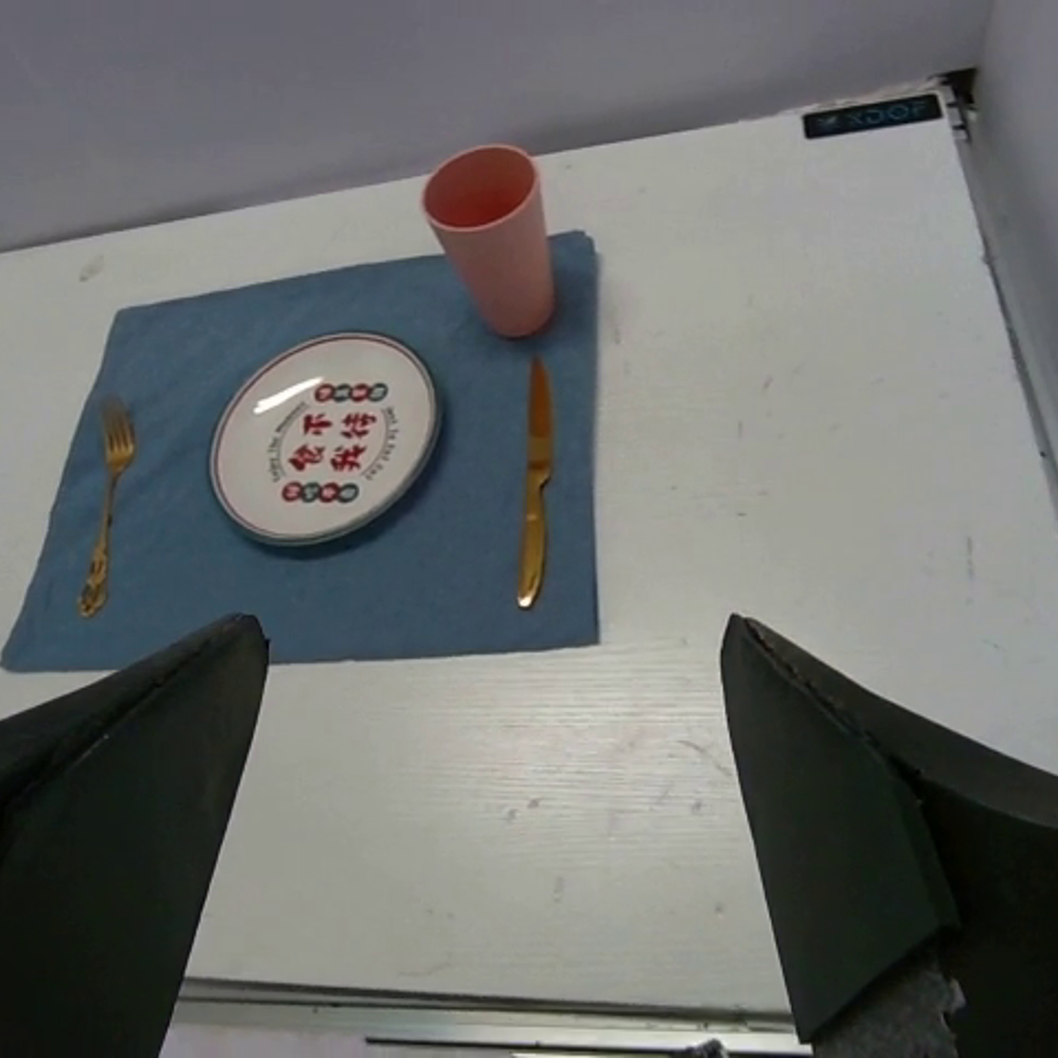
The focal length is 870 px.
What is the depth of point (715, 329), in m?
0.662
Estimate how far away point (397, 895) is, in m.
0.528
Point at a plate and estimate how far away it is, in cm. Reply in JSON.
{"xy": [322, 439], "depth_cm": 70.4}
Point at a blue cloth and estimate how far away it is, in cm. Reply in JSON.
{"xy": [417, 585], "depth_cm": 62.2}
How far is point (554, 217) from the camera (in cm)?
76.2
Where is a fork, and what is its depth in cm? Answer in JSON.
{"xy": [117, 435], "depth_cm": 76.5}
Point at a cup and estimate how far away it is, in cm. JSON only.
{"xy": [514, 270], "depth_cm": 63.8}
